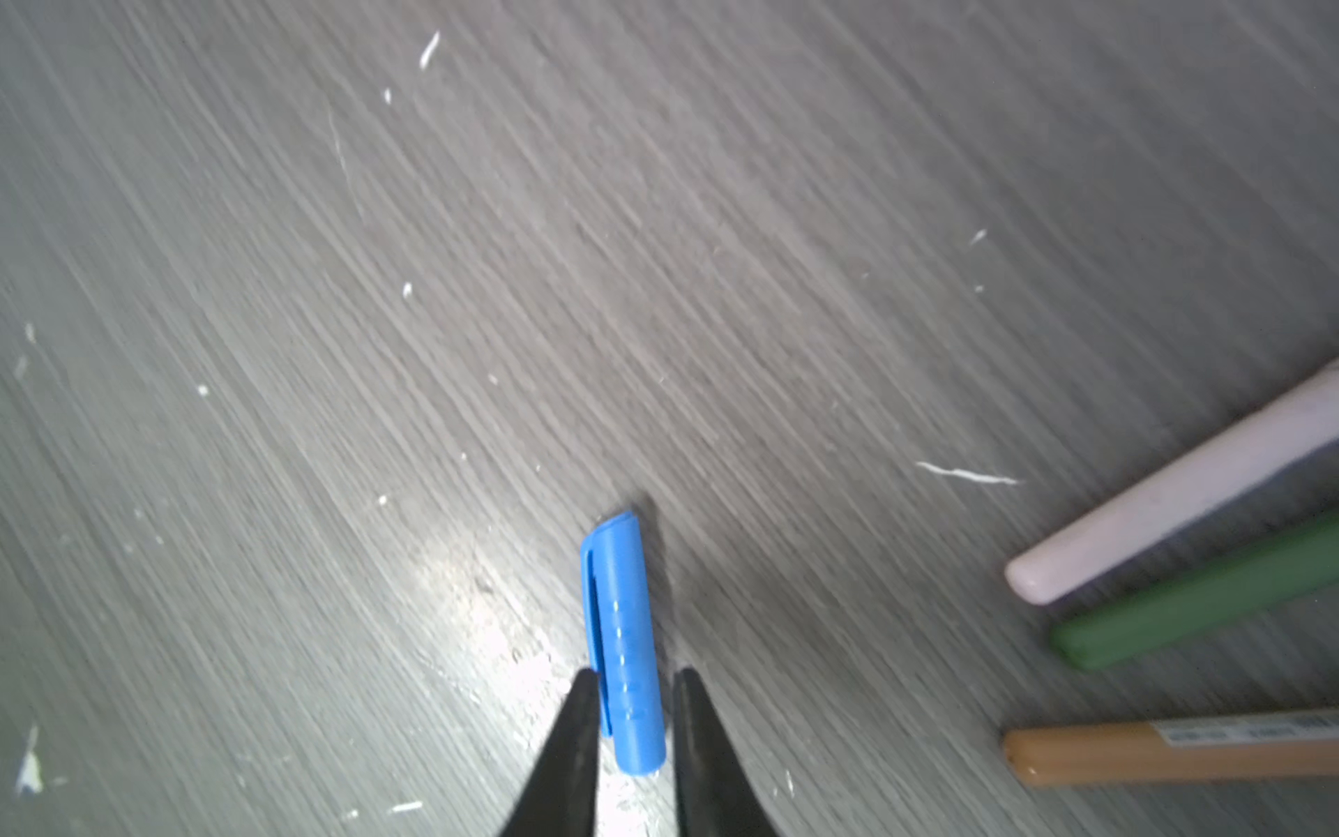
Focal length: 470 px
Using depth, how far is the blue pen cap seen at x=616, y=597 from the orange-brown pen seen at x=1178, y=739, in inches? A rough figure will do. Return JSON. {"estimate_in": 5}
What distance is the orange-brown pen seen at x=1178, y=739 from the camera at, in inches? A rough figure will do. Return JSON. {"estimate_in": 4}
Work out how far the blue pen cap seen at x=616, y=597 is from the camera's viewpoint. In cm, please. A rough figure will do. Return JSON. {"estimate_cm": 12}
